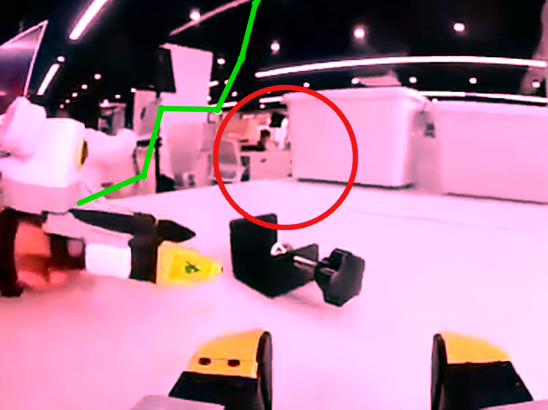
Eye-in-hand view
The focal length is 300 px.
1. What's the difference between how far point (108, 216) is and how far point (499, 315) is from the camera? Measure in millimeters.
75mm
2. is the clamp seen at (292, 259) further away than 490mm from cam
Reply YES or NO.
NO
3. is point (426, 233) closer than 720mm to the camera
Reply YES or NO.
YES
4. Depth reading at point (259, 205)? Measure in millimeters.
583mm
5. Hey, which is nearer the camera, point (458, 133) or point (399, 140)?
Point (458, 133)
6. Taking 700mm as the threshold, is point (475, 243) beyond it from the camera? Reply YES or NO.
NO
